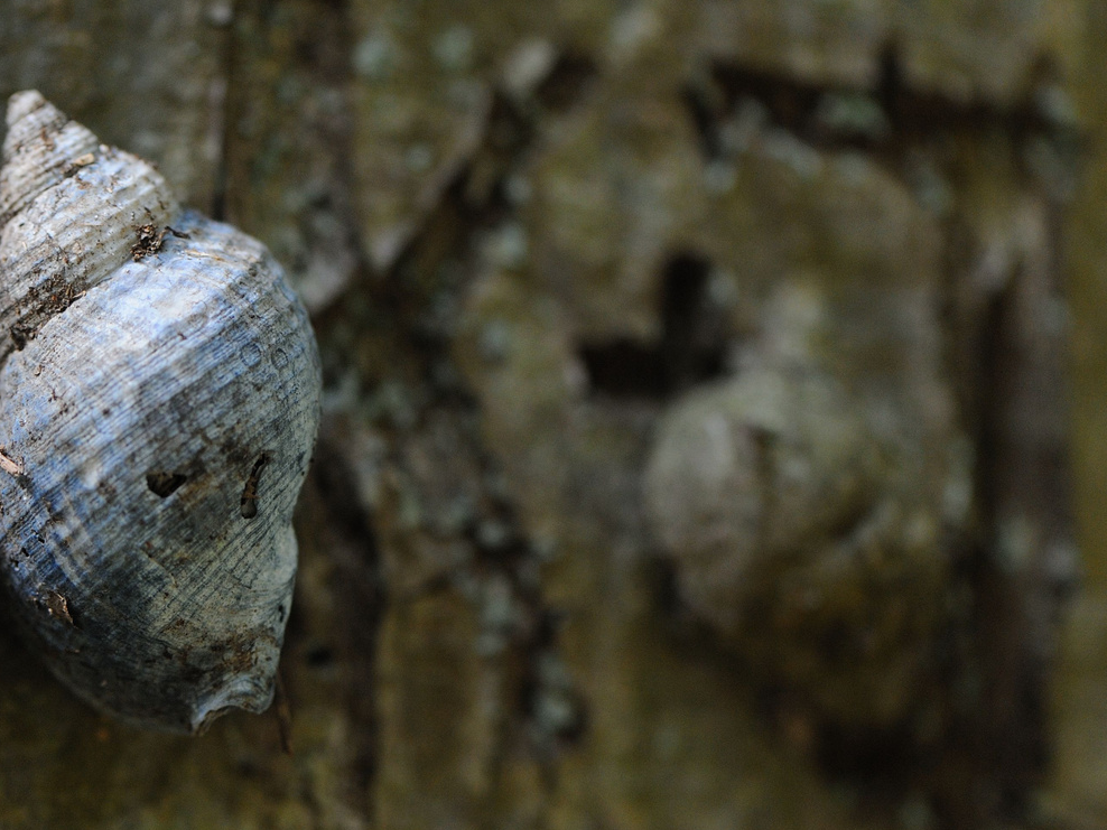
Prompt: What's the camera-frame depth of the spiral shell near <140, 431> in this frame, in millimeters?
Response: Roughly 175mm from the viewpoint.

